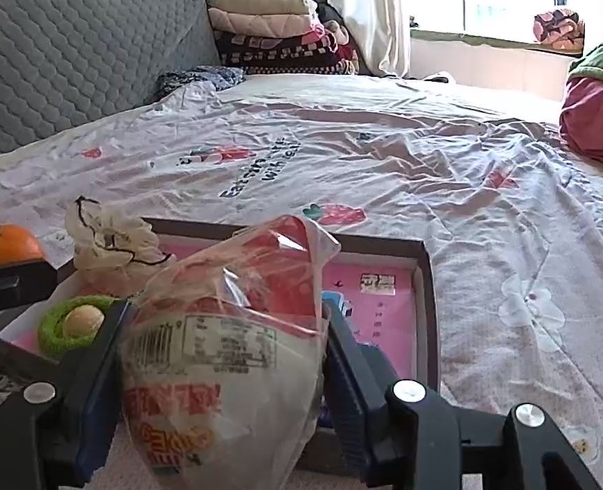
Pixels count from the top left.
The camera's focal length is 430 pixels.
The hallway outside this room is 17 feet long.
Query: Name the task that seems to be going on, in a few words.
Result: Moving a plastic package with a gripper
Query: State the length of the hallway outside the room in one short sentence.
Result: The hallway is 17 feet long.
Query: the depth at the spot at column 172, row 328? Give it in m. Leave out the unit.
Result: 0.083
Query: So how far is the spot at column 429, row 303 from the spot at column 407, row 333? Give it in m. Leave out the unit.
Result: 0.027
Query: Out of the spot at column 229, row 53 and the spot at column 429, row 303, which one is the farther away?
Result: spot at column 229, row 53
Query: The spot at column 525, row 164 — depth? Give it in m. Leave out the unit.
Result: 0.643
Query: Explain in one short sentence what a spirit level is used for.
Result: A spirit level is used to check whether a surface is perfectly horizontal or vertical.
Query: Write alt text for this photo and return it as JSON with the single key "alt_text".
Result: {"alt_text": "A black gripper holding a plastic package over a pink-lined box on a bed, with folded fabrics stacked in the background."}
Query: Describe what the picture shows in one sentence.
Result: A black gripper holds a clear plastic package with a printed label above a shallow, pink-lined box of small items on a bed with a patterned sheet.
